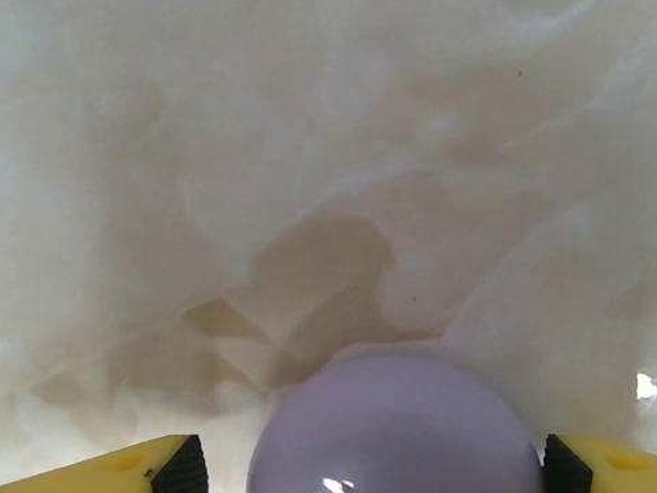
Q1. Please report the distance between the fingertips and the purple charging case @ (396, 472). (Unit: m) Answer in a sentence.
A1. Measured at the fingertips, my distance to the purple charging case @ (396, 472) is 0.02 m.

